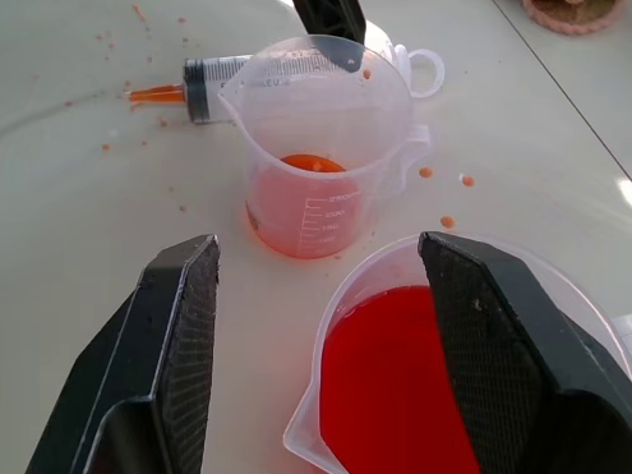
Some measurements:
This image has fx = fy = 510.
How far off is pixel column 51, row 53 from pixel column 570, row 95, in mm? approximately 350 mm
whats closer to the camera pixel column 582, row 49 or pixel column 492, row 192 pixel column 492, row 192
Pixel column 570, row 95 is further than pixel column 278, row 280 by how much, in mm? approximately 86 mm
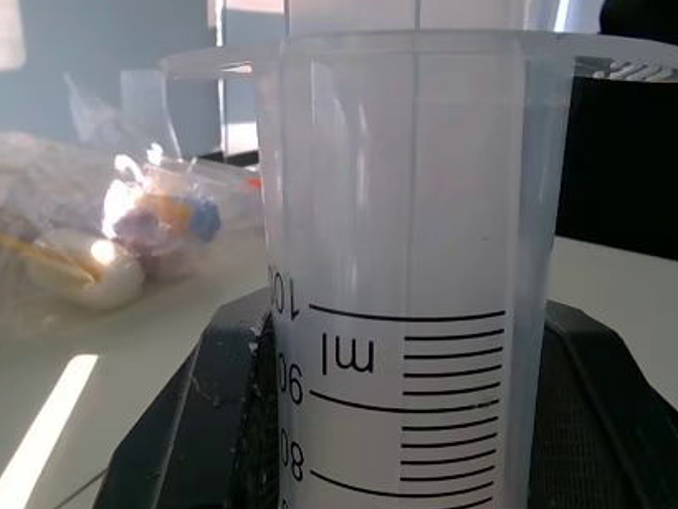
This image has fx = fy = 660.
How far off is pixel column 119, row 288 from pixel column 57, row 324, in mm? approximately 49 mm
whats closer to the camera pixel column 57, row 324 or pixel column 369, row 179 pixel column 369, row 179
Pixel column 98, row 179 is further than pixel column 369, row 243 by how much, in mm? approximately 432 mm
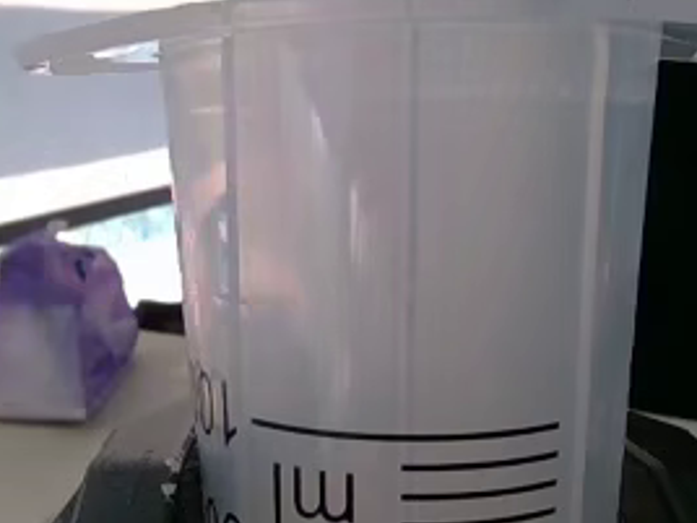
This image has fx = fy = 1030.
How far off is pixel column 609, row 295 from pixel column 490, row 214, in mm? approximately 12 mm
